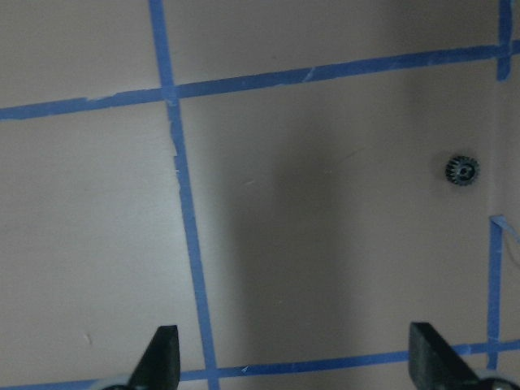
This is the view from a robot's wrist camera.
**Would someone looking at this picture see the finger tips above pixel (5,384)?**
Yes.

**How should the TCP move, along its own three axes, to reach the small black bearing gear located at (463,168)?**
In the end effector's own frame, reaching the small black bearing gear located at (463,168) takes a move of 13.9 centimeters right, 6.4 centimeters up and 13.4 centimeters forward.

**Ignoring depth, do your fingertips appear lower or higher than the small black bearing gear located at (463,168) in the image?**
The fingertips are lower in the image.

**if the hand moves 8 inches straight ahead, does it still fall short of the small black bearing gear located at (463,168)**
No.

